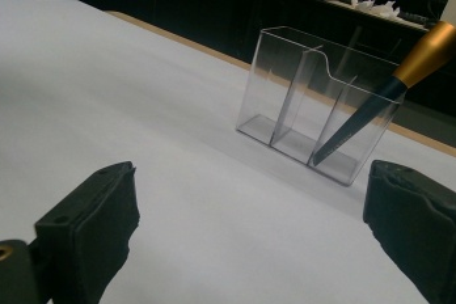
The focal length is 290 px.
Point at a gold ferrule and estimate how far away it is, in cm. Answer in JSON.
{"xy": [442, 42], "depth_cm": 20.7}
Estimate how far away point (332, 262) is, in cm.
18.8
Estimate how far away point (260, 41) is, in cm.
24.9
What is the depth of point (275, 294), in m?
0.161
